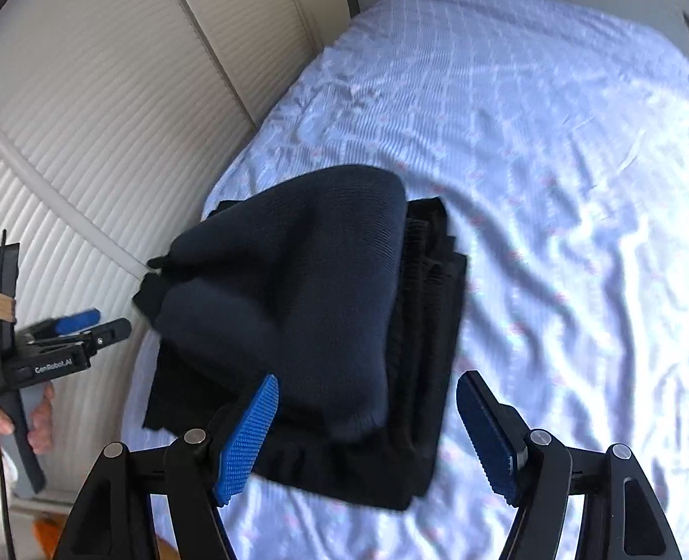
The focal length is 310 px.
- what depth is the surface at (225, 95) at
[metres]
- Around 1.135 metres
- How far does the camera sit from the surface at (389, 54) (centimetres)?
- Around 67.0 centimetres
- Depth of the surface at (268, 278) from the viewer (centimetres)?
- Around 18.4 centimetres
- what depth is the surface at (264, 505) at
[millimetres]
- Around 269 millimetres
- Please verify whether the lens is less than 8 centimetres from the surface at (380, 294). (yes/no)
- No
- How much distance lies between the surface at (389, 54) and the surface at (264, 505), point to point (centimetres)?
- Around 97.4 centimetres
